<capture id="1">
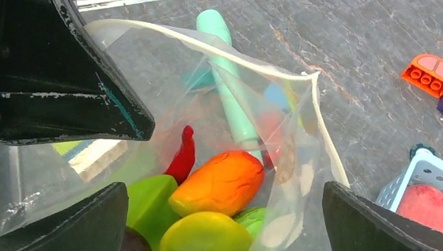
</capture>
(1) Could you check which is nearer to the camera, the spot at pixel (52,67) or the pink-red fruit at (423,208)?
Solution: the spot at pixel (52,67)
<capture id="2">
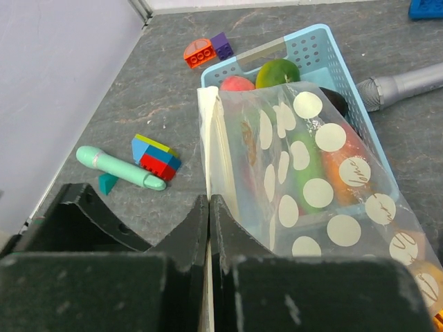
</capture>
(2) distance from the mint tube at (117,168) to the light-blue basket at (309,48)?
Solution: about 393 millimeters
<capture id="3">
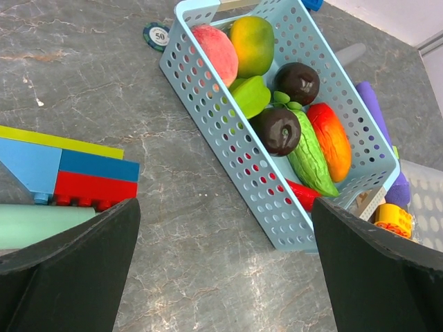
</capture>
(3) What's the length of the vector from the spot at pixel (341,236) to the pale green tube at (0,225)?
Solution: about 225 millimeters
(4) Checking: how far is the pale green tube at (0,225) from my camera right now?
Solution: about 212 millimeters
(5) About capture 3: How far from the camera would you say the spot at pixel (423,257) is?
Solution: about 76 millimeters
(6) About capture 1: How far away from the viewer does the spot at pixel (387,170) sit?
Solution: about 430 millimeters
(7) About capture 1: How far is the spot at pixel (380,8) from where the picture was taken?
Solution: about 576 millimeters
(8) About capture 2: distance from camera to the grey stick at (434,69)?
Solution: about 403 millimeters
